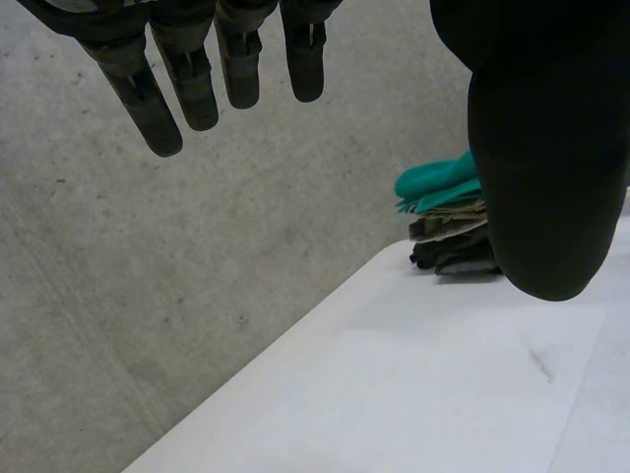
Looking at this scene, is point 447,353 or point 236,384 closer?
point 447,353

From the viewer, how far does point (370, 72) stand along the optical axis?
3.489 ft

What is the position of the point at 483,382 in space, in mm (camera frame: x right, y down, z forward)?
(158, 134, 360)

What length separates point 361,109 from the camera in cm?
101.8

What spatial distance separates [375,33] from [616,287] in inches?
37.95

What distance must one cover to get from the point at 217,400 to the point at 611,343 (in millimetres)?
543

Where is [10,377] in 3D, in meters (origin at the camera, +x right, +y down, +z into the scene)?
(-0.413, 0.187, 0.518)

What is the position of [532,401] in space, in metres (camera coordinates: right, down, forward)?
(0.177, 0.133, 0.315)

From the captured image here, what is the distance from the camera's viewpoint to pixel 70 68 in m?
0.624

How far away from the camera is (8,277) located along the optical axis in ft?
1.752

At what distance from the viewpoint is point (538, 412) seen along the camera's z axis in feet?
0.990

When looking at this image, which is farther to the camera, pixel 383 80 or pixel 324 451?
pixel 383 80

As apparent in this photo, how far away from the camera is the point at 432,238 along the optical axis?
0.599 m

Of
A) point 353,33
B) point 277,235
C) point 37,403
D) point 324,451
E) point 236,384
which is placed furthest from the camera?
point 353,33

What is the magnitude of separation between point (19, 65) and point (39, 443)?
55.2cm

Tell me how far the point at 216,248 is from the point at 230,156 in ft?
0.627

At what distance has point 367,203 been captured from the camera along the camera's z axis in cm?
97.5

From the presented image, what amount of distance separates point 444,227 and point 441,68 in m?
0.911

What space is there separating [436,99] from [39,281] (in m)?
1.158

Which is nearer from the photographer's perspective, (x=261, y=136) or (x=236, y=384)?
(x=236, y=384)

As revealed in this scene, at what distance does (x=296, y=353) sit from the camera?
2.106 ft

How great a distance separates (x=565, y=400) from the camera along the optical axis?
0.985 ft

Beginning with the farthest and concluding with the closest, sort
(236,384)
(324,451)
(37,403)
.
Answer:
1. (236,384)
2. (37,403)
3. (324,451)
